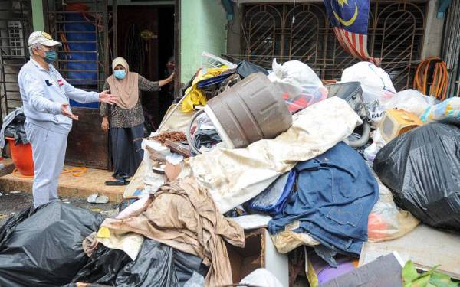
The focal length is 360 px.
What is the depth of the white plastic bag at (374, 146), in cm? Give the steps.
Endpoints: (378, 128), (370, 164)
Real size ≈ 30.6 cm
Size in the image = √((378 - 370)² + (164 - 128)²) = 37 px
Depth = focal length · real size / size in the image = 360 · 30.6 / 37 = 297.7 cm
